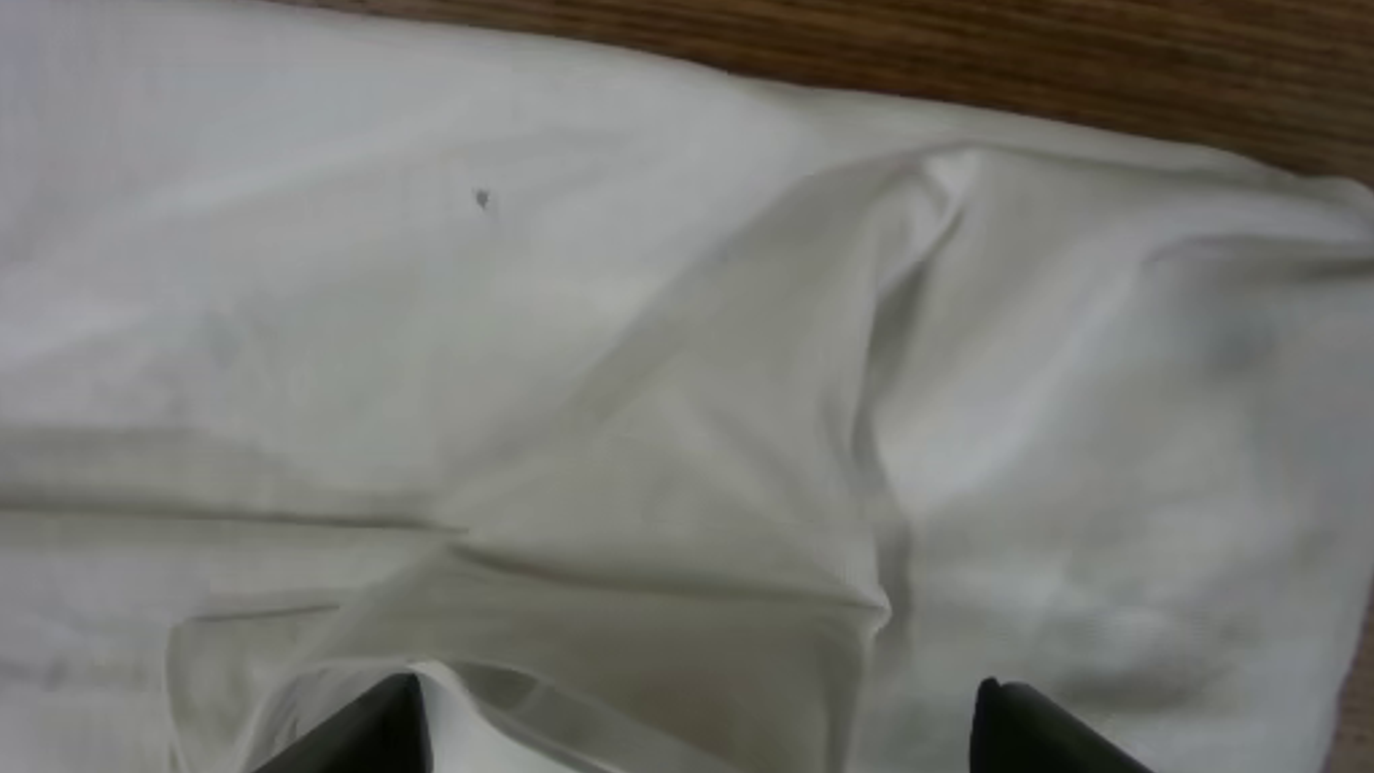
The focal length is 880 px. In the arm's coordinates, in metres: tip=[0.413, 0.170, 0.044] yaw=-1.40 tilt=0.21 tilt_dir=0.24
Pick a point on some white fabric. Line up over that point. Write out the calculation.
White fabric: pixel (712, 405)
Where the gripper would land: (724, 563)
Offset right in the image ≈ -0.002 m
Offset up in the image ≈ 0.026 m
Image right, in the arm's axes = (cos(yaw), sin(yaw)) = (cos(-1.40), sin(-1.40)) = (0.170, -0.985)
Image up, in the arm's axes = (-sin(yaw), cos(yaw)) = (0.985, 0.170)
Move = offset right · image right + offset up · image up = -0.002 · (0.170, -0.985) + 0.026 · (0.985, 0.170) = (0.025, 0.006) m
Target = tip + move = (0.413, 0.170) + (0.025, 0.006) = (0.438, 0.176) m
Distance to move = √(0.025² + 0.006²) = 0.026 m
Lined up before moving (within 0.02 m)? 0.026 ≥ 0.02, so no
